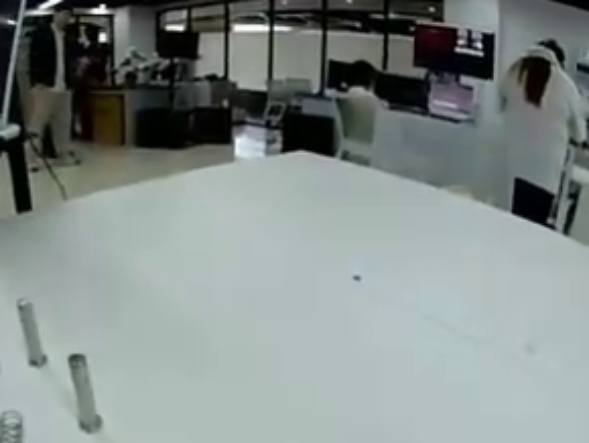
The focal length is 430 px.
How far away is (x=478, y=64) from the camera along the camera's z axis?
282.0 centimetres

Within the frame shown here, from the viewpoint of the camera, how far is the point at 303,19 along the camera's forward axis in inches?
224.68

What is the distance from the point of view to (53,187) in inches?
128.66

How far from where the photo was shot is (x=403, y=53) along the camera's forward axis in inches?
210.79

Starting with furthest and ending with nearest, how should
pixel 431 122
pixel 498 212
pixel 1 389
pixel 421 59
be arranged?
pixel 421 59 → pixel 431 122 → pixel 498 212 → pixel 1 389

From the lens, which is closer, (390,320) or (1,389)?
(1,389)

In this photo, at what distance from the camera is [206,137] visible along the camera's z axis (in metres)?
5.32

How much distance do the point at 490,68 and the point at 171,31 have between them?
373.4 cm

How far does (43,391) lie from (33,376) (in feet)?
0.07

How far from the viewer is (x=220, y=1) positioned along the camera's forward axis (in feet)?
18.52

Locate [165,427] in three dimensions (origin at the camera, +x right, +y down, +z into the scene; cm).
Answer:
(-8.0, 13.4, 24.7)

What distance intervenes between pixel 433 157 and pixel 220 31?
212.37 inches

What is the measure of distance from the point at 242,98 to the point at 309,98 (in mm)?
1479

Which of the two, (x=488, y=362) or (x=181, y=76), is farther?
(x=181, y=76)

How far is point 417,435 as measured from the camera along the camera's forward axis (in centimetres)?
27.3

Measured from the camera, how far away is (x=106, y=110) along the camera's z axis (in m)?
4.85

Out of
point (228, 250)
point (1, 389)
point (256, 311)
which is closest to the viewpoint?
point (1, 389)

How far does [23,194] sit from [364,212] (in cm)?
63.0

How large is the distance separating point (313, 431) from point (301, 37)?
6180 mm

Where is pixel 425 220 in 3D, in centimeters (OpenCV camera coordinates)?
(23.7, -0.9, 75.3)

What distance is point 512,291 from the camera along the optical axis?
531 millimetres

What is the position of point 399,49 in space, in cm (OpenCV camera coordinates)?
(150.5, -228.9, 536.7)

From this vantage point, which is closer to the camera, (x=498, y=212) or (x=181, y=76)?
(x=498, y=212)
